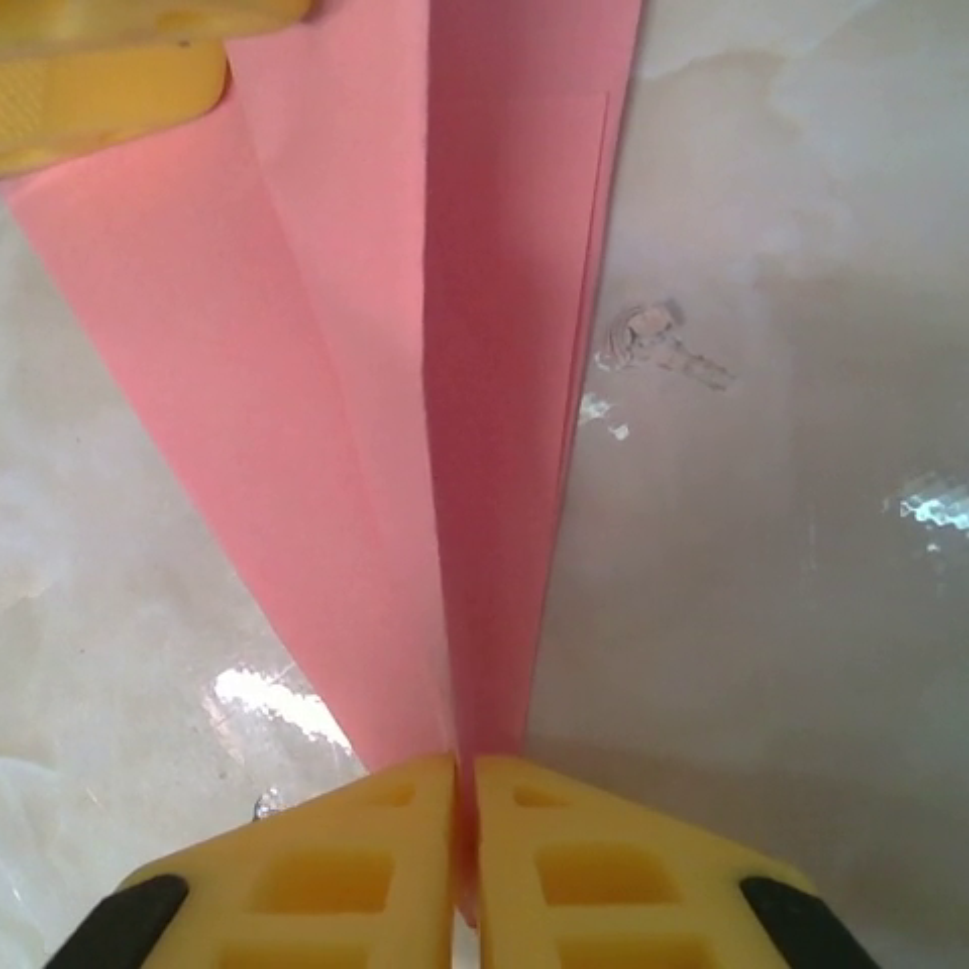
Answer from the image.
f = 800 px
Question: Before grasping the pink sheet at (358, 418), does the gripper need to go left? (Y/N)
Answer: Y.

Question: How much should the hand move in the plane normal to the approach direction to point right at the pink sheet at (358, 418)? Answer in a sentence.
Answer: The alignment correction needed for the pink sheet at (358, 418) in the gripper's own frame is 0.5 in to the left and 1.5 in up.

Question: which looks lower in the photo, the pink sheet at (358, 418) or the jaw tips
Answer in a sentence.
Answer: In the photo, the jaw tips appear lower than the pink sheet at (358, 418).

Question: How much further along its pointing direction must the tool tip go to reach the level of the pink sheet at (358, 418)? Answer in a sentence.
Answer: The approach-axis offset between the TCP and the pink sheet at (358, 418) is 0.9 in.

